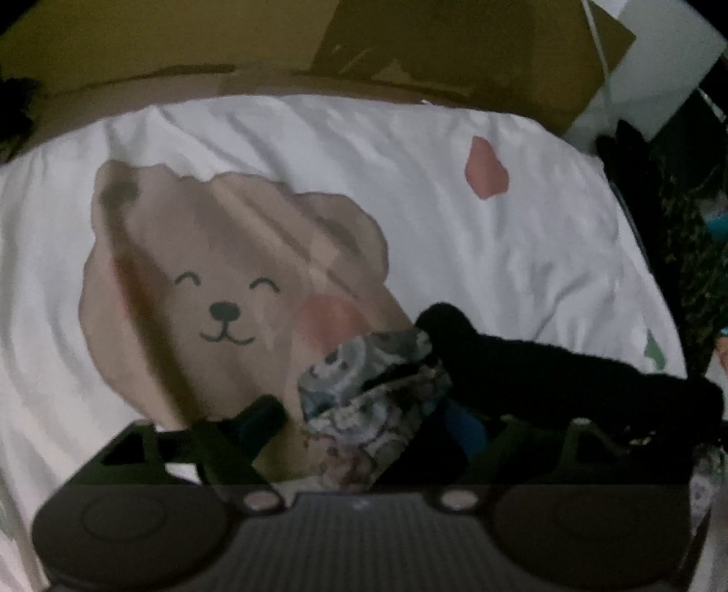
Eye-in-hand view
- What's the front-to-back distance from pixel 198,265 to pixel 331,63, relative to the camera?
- 13 cm
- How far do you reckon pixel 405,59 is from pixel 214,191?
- 28 cm
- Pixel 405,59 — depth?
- 30 cm
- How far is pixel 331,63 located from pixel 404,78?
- 9 cm
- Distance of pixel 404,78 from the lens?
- 32 cm
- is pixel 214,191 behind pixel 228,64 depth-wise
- No
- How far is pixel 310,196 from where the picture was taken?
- 20 cm
